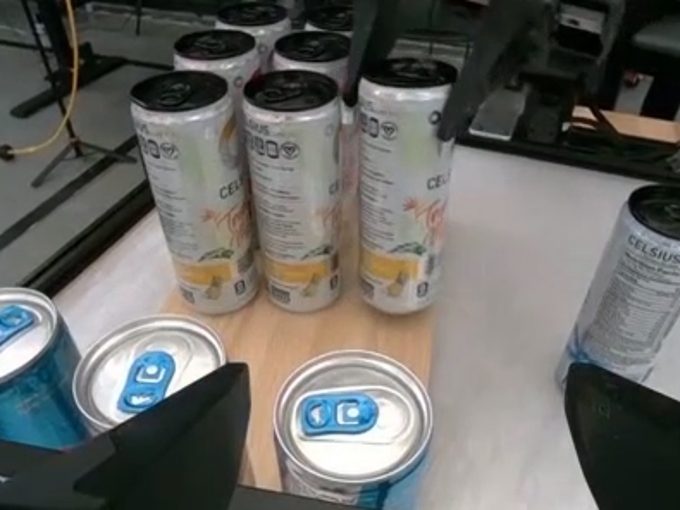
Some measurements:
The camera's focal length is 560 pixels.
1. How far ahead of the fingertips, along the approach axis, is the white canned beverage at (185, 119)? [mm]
around 208 mm
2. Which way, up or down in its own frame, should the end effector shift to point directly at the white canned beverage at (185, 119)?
up
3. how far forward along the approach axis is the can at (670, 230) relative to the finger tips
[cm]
around 19.1 cm
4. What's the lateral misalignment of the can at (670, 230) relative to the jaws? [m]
right by 0.158 m
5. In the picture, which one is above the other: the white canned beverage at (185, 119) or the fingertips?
the white canned beverage at (185, 119)
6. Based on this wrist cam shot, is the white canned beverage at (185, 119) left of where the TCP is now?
yes
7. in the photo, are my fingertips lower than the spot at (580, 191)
yes
